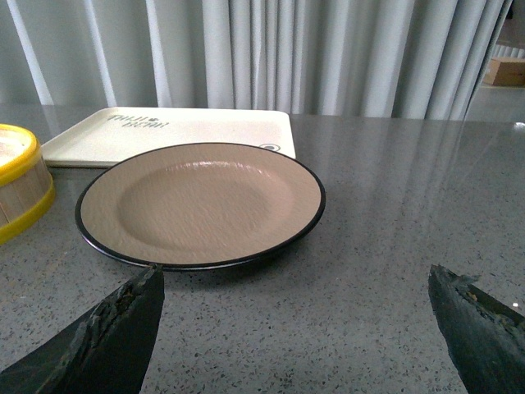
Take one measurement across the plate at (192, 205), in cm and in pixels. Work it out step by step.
Actual size ≈ 21.1 cm
Opposite edges: (75, 214), (325, 198)
Apparent size = sqrt((325 - 75)^2 + (214 - 198)^2) = 251 px
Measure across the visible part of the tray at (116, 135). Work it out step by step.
Actual size ≈ 39.2 cm
Opposite edges: (51, 140), (290, 128)
Apparent size = sqrt((290 - 51)^2 + (140 - 128)^2) = 239 px
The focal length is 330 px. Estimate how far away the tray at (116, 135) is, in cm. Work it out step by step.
Depth = focal length * actual size / apparent size = 330 * 39.2 / 239 = 54.1 cm
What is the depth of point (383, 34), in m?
0.641
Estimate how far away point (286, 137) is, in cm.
55.2
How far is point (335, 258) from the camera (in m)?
0.298
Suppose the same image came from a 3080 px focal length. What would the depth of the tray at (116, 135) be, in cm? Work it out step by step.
Depth = focal length * actual size / apparent size = 3080 * 39.2 / 239 = 505.2 cm
